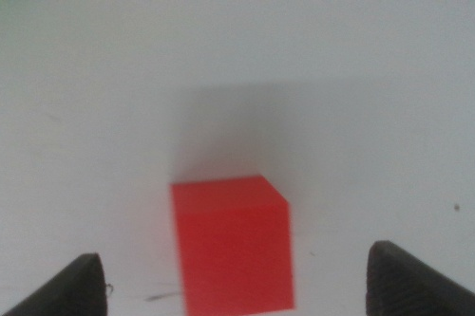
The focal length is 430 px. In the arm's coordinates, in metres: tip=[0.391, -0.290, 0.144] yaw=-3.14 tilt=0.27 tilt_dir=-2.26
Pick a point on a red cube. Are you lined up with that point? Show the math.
Red cube: at (232, 210)
Where the gripper would land: (218, 225)
Offset right in the image ≈ 0.006 m
Offset up in the image ≈ 0.005 m
Image right, in the arm's axes = (cos(yaw), sin(yaw)) = (cos(-3.14), sin(-3.14)) = (-1.000, -0.002)
Image up, in the arm's axes = (-sin(yaw), cos(yaw)) = (0.002, -1.000)
Move = offset right × image right + offset up × image up = 0.006 × (-1.000, -0.002) + 0.005 × (0.002, -1.000) = (-0.006, -0.005) m
New position = tip + move = (0.391, -0.290) + (-0.006, -0.005) = (0.385, -0.295) m
Length of the move = √((-0.006)² + (-0.005)²) = 0.008 m
Lined up (within 0.02 m)? 0.008 < 0.02, so yes
